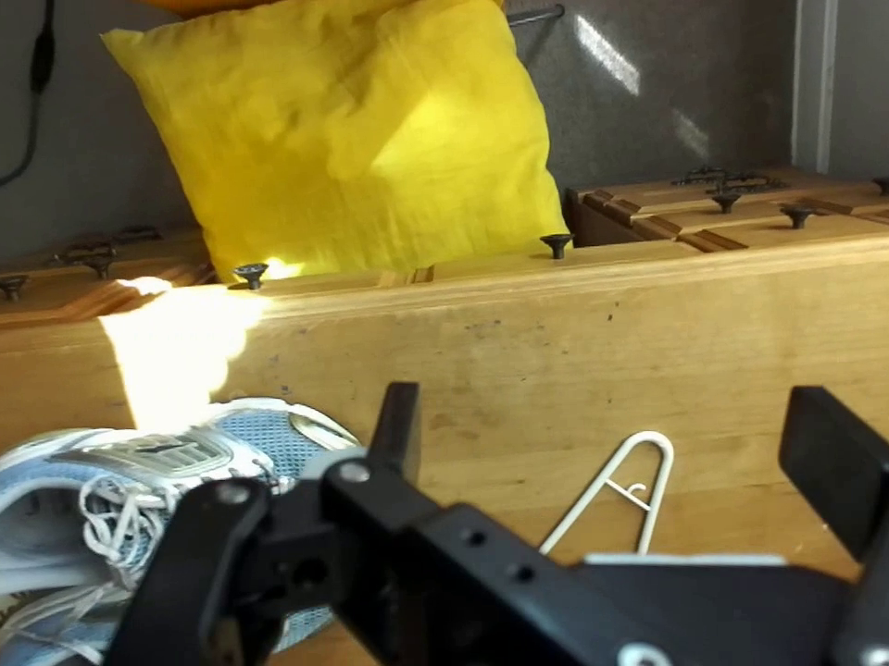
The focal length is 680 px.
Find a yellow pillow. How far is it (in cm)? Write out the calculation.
Location: (355, 139)
Edges: (163, 142), (549, 142)
Size in pixels = 549 - 163 = 386 px
Real size ≈ 41.1 cm
Depth = focal length · real size / size in pixels = 680 · 41.1 / 386 = 72.4 cm
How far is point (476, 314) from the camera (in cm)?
51.3
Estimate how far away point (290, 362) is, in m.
0.518
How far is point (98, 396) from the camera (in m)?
0.519
